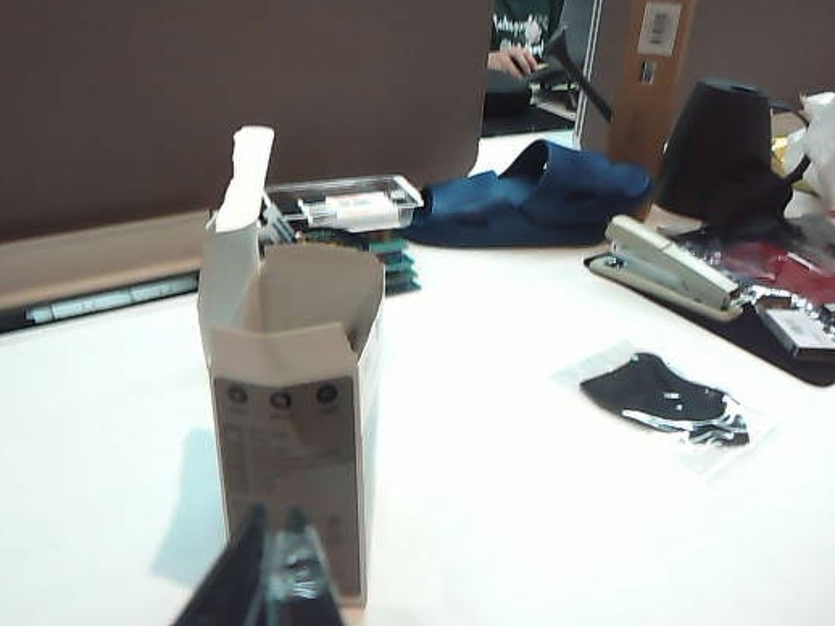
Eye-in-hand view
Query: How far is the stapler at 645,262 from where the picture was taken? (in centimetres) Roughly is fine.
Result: 80
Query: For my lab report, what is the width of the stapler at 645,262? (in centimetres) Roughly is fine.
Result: 6
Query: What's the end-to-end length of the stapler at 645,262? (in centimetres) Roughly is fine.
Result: 14
